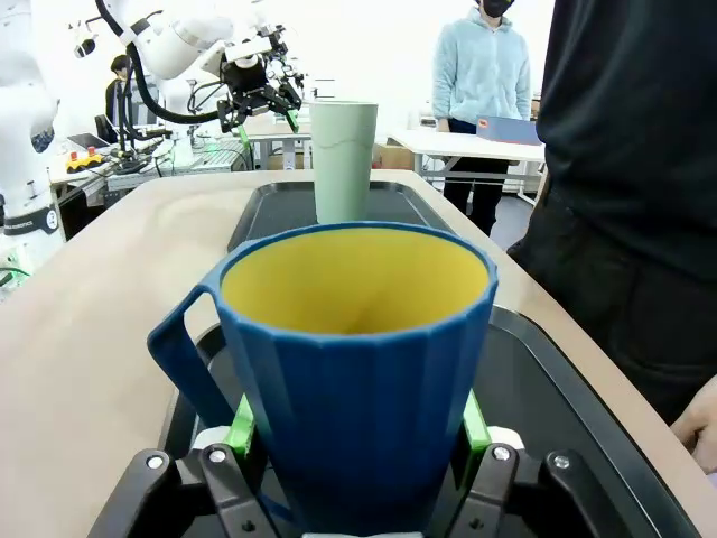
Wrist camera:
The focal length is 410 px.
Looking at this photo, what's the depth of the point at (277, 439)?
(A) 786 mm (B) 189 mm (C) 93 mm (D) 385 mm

(C) 93 mm

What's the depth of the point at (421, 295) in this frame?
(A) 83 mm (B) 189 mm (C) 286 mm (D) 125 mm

(D) 125 mm

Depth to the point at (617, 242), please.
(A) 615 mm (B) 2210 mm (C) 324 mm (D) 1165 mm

(C) 324 mm

